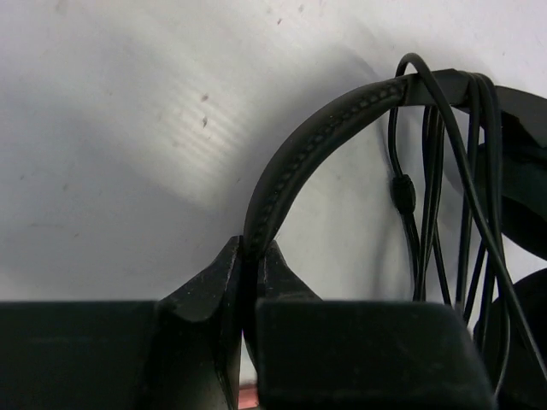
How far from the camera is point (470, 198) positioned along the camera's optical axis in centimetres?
12.9

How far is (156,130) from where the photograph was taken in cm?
12.8

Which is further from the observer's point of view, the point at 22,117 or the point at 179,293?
the point at 22,117

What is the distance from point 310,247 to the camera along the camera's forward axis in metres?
0.167

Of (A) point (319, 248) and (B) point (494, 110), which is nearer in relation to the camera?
(B) point (494, 110)

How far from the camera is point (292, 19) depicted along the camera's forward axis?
135 mm

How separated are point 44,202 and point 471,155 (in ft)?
0.535

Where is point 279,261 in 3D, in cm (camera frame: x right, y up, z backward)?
(0.4, -1.8, -11.2)

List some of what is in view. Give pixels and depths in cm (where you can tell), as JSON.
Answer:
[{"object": "headband", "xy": [325, 128], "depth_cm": 11.8}, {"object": "cable", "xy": [466, 214]}]

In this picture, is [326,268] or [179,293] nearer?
[179,293]

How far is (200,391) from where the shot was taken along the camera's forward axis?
2.62 inches

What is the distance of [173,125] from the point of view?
0.426 feet

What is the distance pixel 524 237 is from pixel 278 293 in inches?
5.90

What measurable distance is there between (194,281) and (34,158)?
0.075 meters

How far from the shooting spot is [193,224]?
0.469 feet

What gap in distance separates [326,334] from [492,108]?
0.431ft

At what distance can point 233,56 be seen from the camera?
131 millimetres

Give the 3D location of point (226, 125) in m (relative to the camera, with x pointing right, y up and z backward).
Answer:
(-0.017, 0.034, -0.137)
